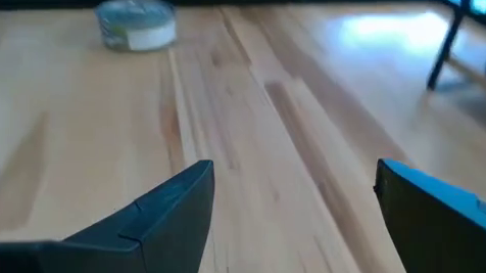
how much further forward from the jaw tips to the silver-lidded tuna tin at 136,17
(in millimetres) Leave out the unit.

283

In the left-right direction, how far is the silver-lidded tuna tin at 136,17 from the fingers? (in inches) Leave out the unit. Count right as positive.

-6.2

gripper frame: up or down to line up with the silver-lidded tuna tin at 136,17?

up

